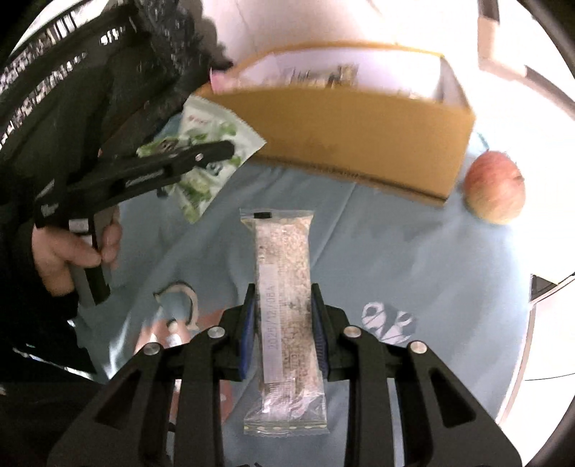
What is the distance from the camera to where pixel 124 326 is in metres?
0.226

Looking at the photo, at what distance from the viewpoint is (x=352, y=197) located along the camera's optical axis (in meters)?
0.238

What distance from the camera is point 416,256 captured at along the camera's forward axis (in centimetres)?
18.6

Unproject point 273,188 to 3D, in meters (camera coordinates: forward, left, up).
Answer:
(0.273, 0.014, 0.058)

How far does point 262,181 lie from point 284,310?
0.209 m

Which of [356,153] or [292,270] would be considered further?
[356,153]

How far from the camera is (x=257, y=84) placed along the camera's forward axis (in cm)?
30.8

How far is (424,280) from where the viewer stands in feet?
0.566

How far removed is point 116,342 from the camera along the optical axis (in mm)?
216

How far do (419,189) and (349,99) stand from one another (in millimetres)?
109

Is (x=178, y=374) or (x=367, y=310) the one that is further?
(x=367, y=310)

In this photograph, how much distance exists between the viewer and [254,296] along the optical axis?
0.111m

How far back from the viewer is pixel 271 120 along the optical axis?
20.3cm

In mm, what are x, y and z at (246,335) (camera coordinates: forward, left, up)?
(80, 15, -40)

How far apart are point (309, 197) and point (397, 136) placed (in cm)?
12.5

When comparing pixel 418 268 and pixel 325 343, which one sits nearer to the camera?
pixel 325 343

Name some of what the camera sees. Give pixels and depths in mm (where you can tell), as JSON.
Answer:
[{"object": "apple", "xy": [495, 188]}, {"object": "desk", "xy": [413, 259], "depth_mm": 185}]

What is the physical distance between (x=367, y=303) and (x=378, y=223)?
8.4 centimetres
